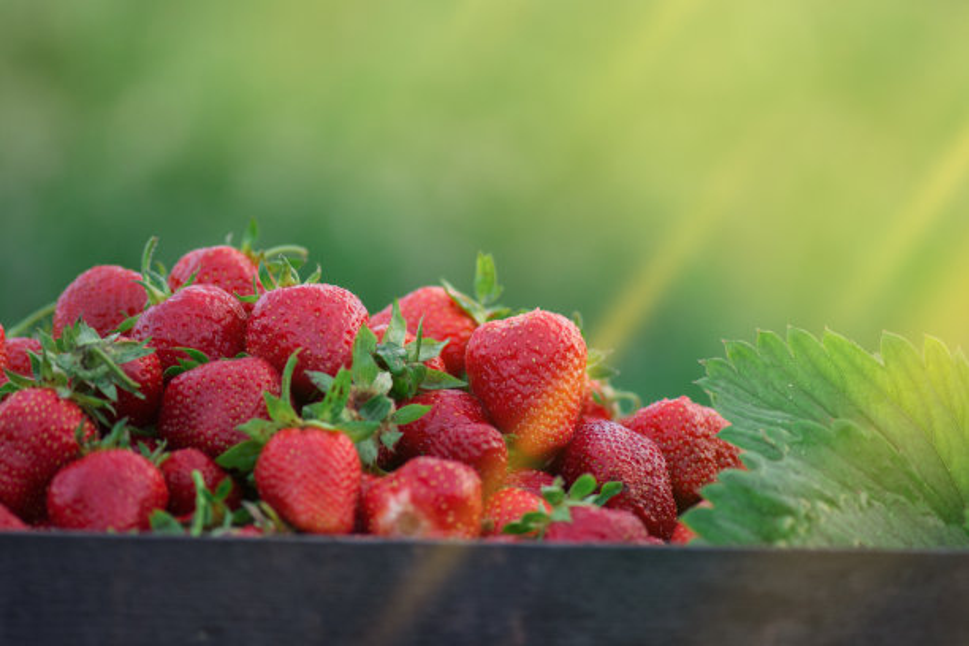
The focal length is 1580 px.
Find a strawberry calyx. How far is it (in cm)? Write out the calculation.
Position in the image: (562, 505)
Edges: (502, 532), (618, 482)
Apparent size = sqrt((618 - 502)^2 + (532 - 482)^2) = 126 px
True size: about 3.1 cm
Distance = focal length * true size / apparent size = 1580 * 3.1 / 126 = 38.9 cm
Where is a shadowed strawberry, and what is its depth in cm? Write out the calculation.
Position in the image: (303, 459)
Edges: (287, 361), (326, 532)
Apparent size = sqrt((326 - 287)^2 + (532 - 361)^2) = 175 px
True size: about 4.2 cm
Distance = focal length * true size / apparent size = 1580 * 4.2 / 175 = 37.9 cm
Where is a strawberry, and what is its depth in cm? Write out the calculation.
Position in the image: (529, 377)
Edges: (513, 317), (550, 455)
Apparent size = sqrt((550 - 513)^2 + (455 - 317)^2) = 143 px
True size: about 4.0 cm
Distance = focal length * true size / apparent size = 1580 * 4.0 / 143 = 44.2 cm
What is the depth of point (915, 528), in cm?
40.7
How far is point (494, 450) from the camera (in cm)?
42.0
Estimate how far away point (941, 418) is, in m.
0.429
